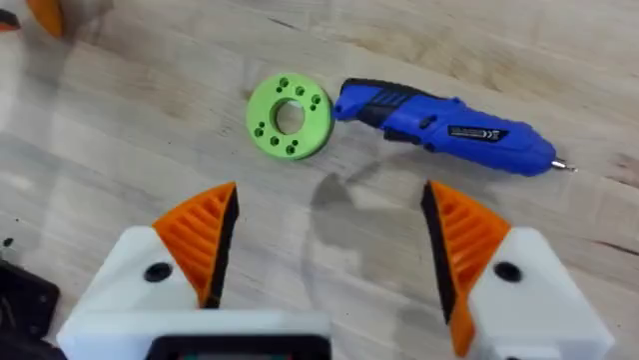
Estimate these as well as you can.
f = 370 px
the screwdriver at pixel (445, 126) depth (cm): 32.7
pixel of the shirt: Not in frame.
